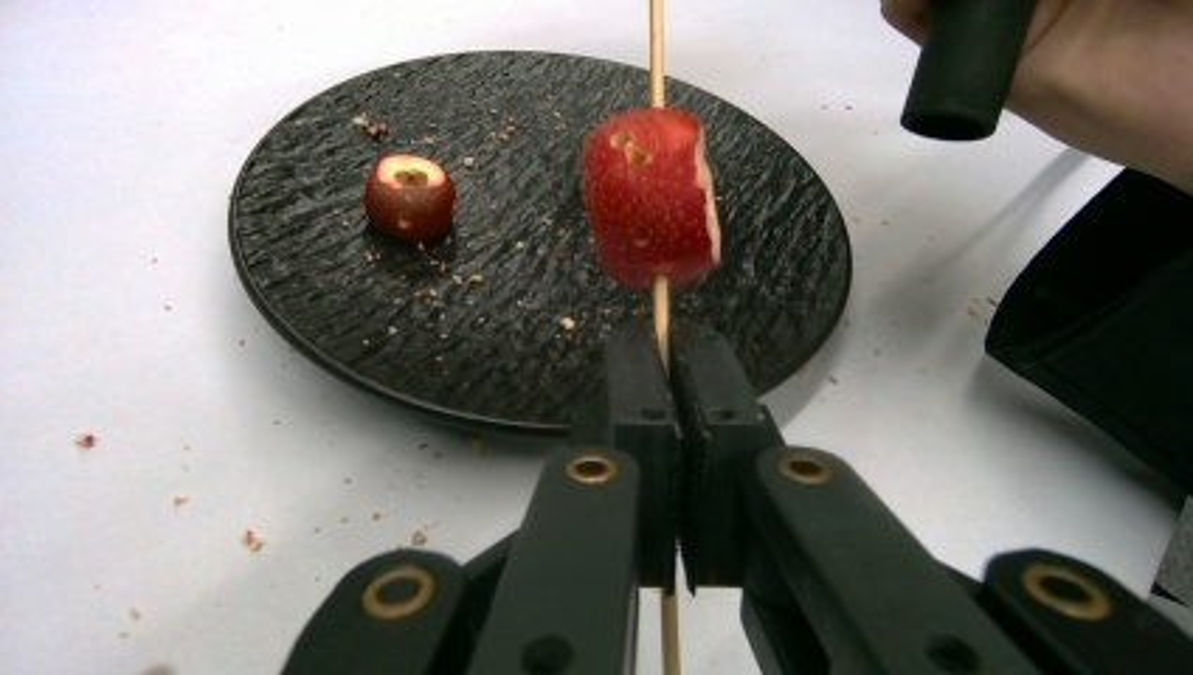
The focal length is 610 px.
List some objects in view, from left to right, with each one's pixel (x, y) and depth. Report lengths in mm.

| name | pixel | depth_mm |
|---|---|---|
| red apple piece | [409, 198] | 195 |
| black slate plate | [502, 324] | 184 |
| red apple piece | [648, 195] | 109 |
| black fabric object | [1101, 319] | 167 |

